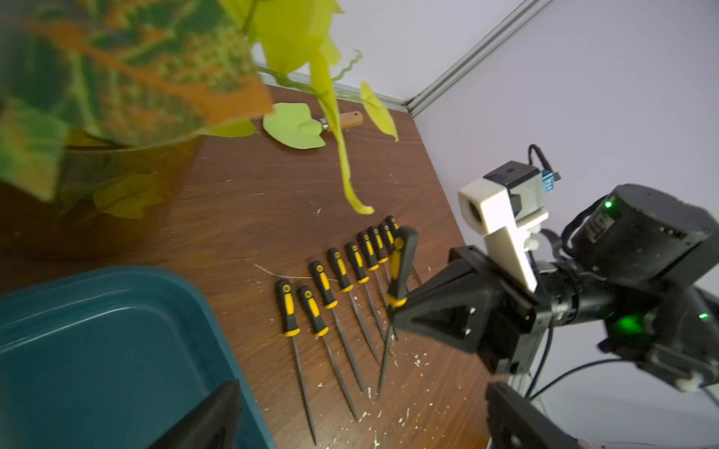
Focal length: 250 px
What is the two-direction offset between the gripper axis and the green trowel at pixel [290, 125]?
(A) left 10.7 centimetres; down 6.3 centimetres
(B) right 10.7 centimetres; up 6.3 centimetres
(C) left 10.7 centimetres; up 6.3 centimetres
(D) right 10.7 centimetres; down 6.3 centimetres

(C) left 10.7 centimetres; up 6.3 centimetres

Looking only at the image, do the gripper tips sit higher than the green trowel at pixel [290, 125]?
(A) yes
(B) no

(B) no

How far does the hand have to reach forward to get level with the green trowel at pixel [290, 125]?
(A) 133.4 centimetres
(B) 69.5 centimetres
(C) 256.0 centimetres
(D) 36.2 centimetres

(D) 36.2 centimetres

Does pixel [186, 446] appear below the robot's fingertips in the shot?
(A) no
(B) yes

(B) yes

